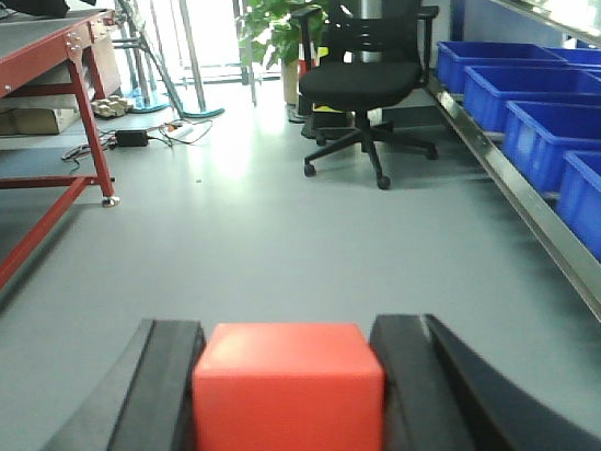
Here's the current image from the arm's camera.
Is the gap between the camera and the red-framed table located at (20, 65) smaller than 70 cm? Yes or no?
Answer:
no
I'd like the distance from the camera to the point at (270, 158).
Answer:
Seen from the camera, the point at (270, 158) lies at a depth of 276 cm.
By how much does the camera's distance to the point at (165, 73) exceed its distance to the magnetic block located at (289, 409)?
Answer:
Relative to the camera, the point at (165, 73) is deeper than the magnetic block located at (289, 409) by 303 cm.
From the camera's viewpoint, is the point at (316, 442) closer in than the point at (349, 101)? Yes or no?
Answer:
yes
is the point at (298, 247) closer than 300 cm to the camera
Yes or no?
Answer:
yes
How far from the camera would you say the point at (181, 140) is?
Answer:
By my estimate, the point at (181, 140) is 307 cm from the camera.
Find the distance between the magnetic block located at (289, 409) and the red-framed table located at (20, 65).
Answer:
Between the magnetic block located at (289, 409) and the red-framed table located at (20, 65), the distance is 194 cm.
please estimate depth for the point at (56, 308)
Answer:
Measured from the camera, the point at (56, 308) is 180 cm away.
